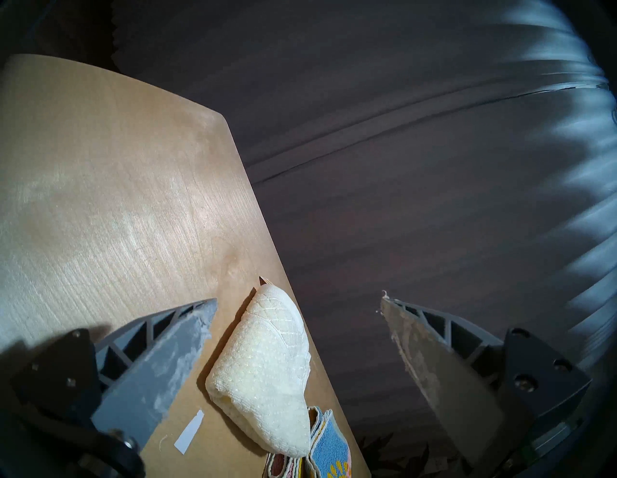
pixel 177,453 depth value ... 15.7 centimeters.
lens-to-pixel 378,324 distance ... 107.5 centimeters.
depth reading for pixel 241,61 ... 89.9 centimeters.
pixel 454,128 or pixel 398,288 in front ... Pixel 454,128.
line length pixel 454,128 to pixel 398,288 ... 70.3 centimeters.
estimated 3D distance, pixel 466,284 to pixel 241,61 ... 136.6 centimeters.
